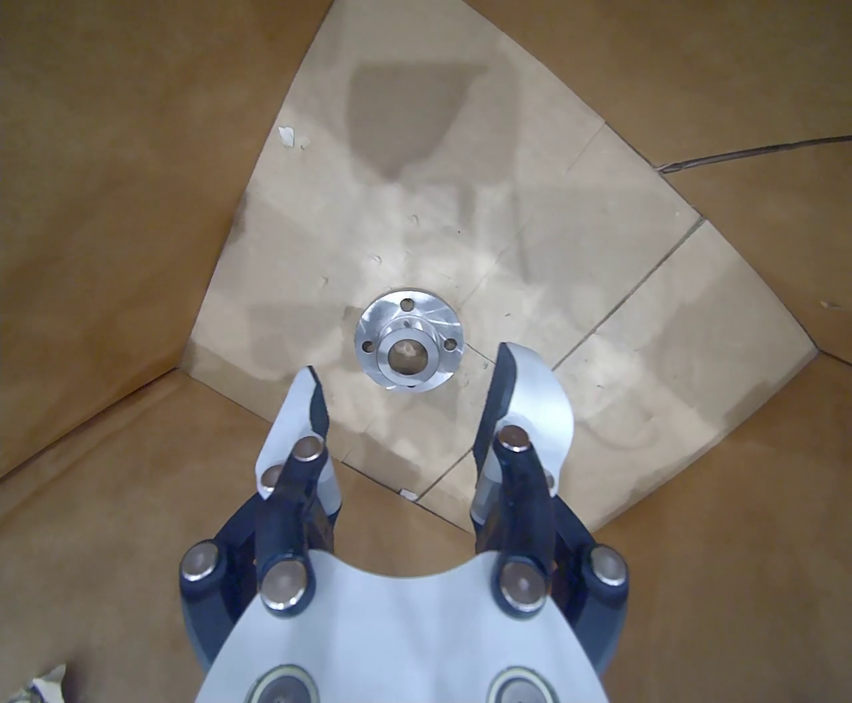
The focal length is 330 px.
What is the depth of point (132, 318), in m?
0.128
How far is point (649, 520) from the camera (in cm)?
19.3
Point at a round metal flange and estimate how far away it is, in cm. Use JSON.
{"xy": [409, 345], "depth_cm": 17.2}
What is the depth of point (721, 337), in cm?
16.0
